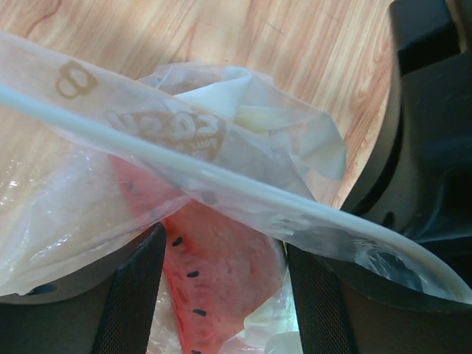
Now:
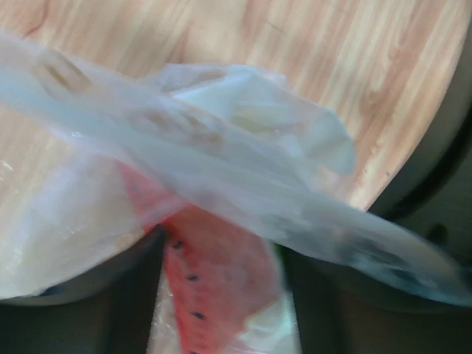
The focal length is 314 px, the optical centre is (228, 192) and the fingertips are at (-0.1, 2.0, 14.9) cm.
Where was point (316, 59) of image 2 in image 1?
[310, 60]
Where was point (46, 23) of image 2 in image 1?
[60, 10]
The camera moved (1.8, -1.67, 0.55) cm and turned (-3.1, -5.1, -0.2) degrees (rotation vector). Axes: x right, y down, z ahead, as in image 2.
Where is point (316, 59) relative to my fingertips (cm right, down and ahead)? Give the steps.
Same point in image 1: (310, 60)
Lens distortion: small
Corrected for the turn = (310, 60) rotated by (3.1, 5.1, 0.2) degrees = (344, 36)
Shift in x = 344 - 316 = 28 px
Pixels from centre = 344 - 228 = 116 px
Depth = (focal length · move right - pixels from centre · move ahead) / shift = (314 · 1.8 - 116 · 0.55) / 28 = (565.2 - 63.8) / 28 = 501.4 / 28 = 17.9 cm
Right of the camera = (x - centre x) · depth / focal length = (316 - 228) · 17.9 / 314 = 5.0 cm
Down from the camera = (y - centre y) · depth / focal length = (59 - 192) · 17.9 / 314 = -7.6 cm
Offset = (right, down, depth) - fingertips = (5.0, -7.6, 17.9) - (-0.1, 2.0, 14.9) = (5.1, -9.6, 3.0) cm
Between the fingers? no
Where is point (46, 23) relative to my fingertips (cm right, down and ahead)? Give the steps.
Same point in image 1: (60, 10)
Lens distortion: small
Corrected for the turn = (60, 10) rotated by (3.1, 5.1, 0.2) degrees = (90, -6)
Shift in x = 90 - 46 = 44 px
Pixels from centre = 90 - 228 = -138 px
Depth = (focal length · move right - pixels from centre · move ahead) / shift = (314 · 1.8 - (-138) · 0.55) / 44 = (565.2 - (-75.9)) / 44 = 641.1 / 44 = 14.6 cm
Right of the camera ≈ -8.6 cm
Down from the camera ≈ -8.0 cm
Offset = (right, down, depth) - fingertips = (-8.6, -8.0, 14.6) - (-0.1, 2.0, 14.9) = (-8.5, -10.0, -0.3) cm
Between the fingers? no
